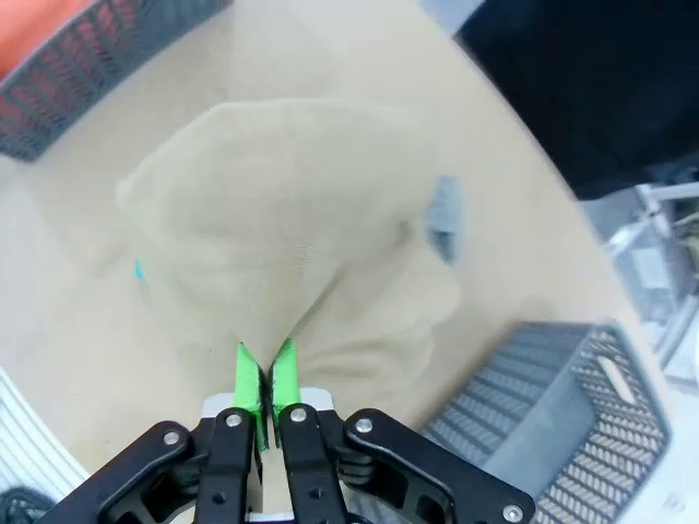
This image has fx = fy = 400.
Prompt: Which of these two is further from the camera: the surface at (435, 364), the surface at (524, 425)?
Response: the surface at (435, 364)

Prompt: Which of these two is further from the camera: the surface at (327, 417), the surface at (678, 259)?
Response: the surface at (678, 259)

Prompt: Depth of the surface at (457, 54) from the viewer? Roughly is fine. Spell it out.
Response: thirty-seven centimetres

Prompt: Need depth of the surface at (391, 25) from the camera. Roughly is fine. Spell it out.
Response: thirty-five centimetres

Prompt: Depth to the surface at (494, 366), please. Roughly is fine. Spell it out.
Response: thirty-seven centimetres

